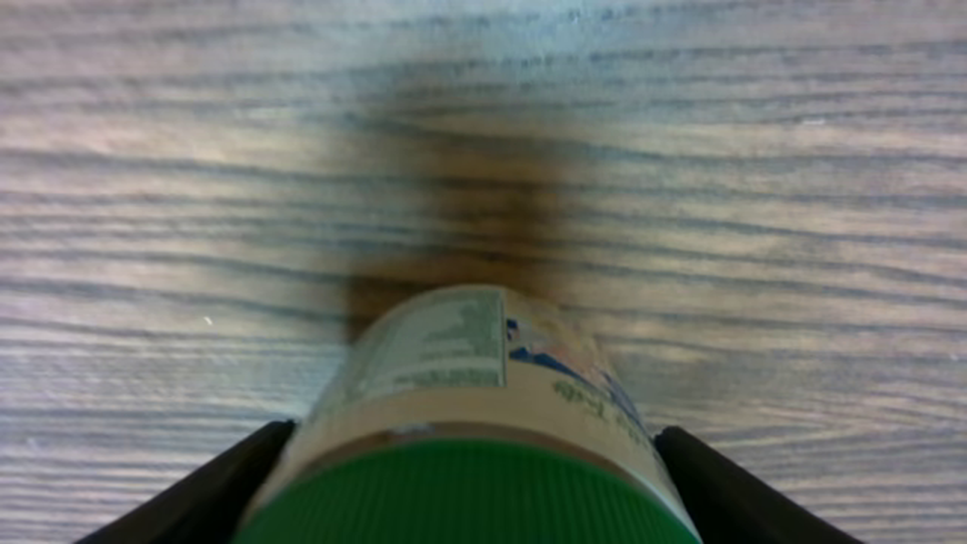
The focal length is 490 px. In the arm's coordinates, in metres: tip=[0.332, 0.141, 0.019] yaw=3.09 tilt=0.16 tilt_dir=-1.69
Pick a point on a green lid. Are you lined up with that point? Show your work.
Green lid: at (475, 491)
Spot straight below the gripper: (478, 383)
Error right in the picture ≈ -0.001 m
Error up in the picture ≈ 0.016 m, after correcting for the viewing angle (in raw pixels, the point is below the landing spot)
Picture right, in the arm's axes = (cos(yaw), sin(yaw)) = (cos(3.09), sin(3.09)) = (-0.999, 0.052)
Picture up, in the arm's axes = (-sin(yaw), cos(yaw)) = (-0.052, -0.999)
Move = error right · picture right + error up · picture up = -0.001 · (-0.999, 0.052) + 0.016 · (-0.052, -0.999) = (0.000, -0.016) m
Target = tip + move = (0.332, 0.141) + (0.000, -0.016) = (0.332, 0.125) m
Length of the move = √(0.000² + (-0.016)²) = 0.016 m
Lined up (within 0.02 m)? 0.016 < 0.02, so yes
